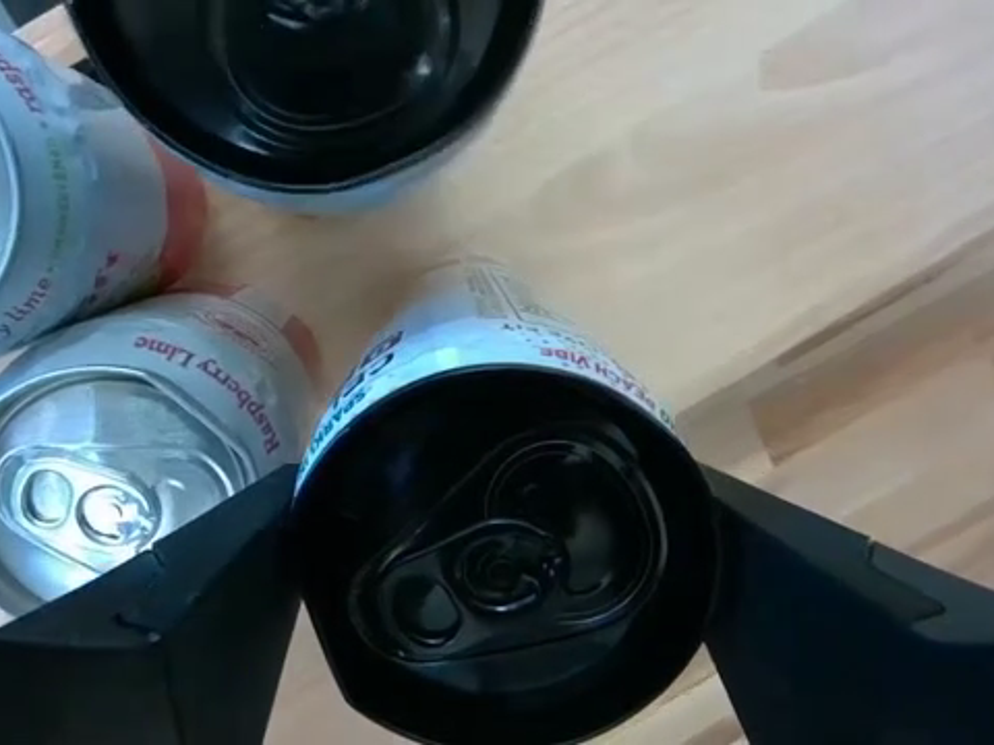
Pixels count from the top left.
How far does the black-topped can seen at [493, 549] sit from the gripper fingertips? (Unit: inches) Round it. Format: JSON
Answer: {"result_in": 1}
